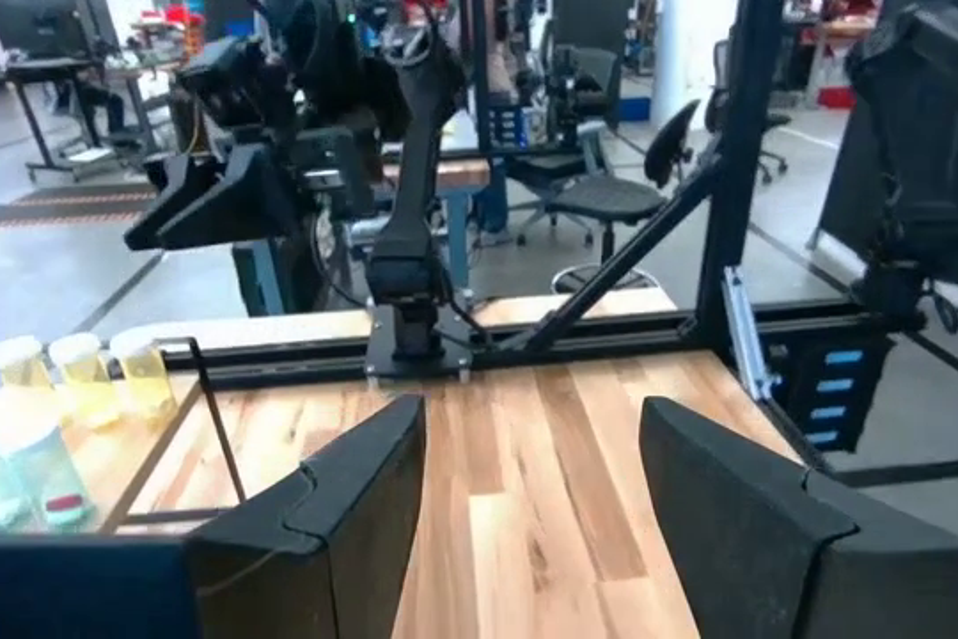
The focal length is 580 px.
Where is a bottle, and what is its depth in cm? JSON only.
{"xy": [75, 352], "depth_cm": 36.0}
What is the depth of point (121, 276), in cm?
303.6
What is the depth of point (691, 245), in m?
3.063
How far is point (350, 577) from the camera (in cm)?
6.3
